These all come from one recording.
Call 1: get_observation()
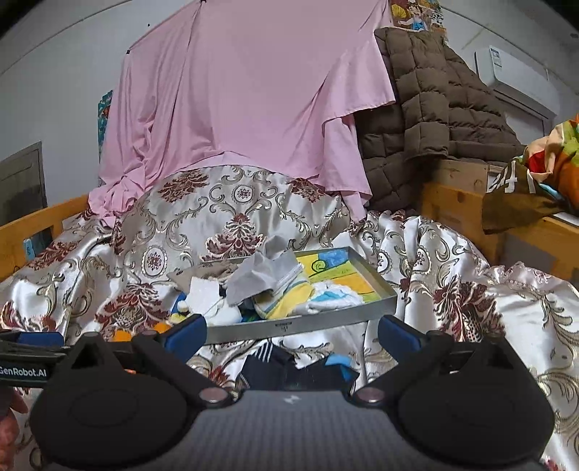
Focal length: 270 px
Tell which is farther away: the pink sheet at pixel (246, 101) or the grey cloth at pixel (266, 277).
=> pink sheet
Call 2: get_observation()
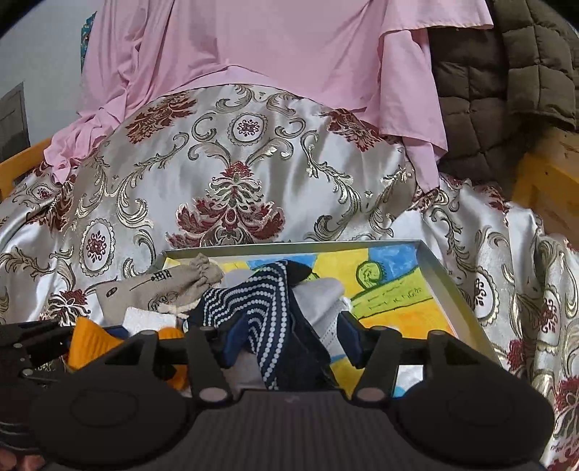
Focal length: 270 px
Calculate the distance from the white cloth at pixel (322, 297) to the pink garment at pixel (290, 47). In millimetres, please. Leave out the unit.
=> 724
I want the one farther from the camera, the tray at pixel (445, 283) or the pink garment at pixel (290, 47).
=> pink garment
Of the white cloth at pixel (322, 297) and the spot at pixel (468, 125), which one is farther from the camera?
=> spot at pixel (468, 125)
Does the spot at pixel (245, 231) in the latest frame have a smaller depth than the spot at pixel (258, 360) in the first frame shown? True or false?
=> false
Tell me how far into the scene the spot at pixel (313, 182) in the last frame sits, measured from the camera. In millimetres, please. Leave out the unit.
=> 355
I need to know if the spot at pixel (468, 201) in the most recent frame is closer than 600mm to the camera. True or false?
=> true
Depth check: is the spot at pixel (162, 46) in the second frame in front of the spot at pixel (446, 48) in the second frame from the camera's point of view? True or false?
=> false
